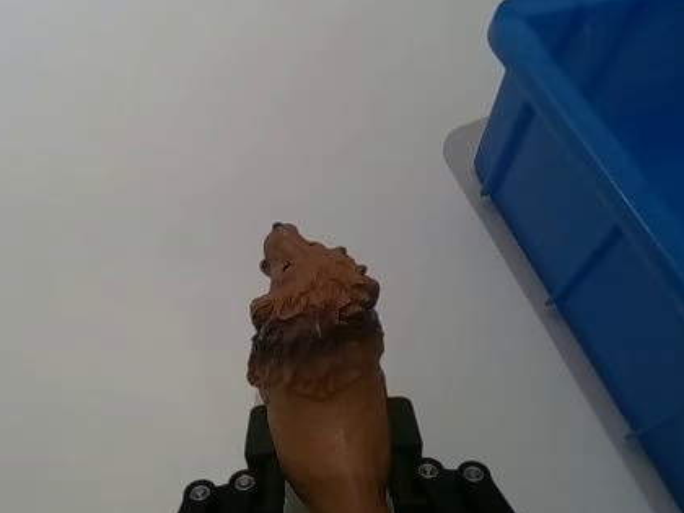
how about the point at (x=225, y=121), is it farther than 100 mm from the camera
yes
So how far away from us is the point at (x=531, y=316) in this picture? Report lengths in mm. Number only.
219
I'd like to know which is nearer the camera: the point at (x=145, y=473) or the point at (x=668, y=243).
point at (x=668, y=243)
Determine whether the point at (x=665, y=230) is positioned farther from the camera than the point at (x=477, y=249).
no
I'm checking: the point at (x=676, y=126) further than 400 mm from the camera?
no
